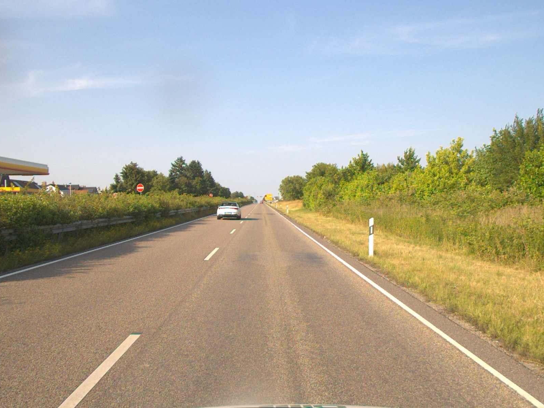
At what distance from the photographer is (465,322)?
7.47 m

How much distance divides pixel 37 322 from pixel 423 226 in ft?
65.5

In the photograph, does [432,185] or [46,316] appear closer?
[46,316]

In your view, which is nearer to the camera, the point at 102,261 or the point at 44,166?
the point at 102,261

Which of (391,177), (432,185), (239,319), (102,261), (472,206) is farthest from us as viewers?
(391,177)

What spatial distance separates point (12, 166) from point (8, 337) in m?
52.2

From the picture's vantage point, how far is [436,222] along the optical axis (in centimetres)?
2495

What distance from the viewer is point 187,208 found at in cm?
4555

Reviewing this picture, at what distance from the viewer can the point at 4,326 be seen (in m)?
6.60

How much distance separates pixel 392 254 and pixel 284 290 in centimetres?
749

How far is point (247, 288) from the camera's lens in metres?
9.79

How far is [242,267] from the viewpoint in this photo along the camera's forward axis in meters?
12.8

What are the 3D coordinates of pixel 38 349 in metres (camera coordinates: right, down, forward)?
(-2.40, 1.42, 5.65)

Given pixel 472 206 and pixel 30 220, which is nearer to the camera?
pixel 30 220

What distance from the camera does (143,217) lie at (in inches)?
1059

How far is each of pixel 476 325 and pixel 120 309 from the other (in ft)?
15.9

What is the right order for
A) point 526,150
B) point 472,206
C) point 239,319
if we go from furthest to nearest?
point 526,150 > point 472,206 > point 239,319

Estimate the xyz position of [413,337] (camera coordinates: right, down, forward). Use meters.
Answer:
(1.67, 1.49, 6.44)

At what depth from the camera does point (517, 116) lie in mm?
33878

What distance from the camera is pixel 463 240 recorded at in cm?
1988

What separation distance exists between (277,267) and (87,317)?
6198 millimetres

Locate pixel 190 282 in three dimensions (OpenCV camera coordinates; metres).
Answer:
(-1.54, 1.42, 10.45)

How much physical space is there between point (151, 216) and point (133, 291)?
2109 cm
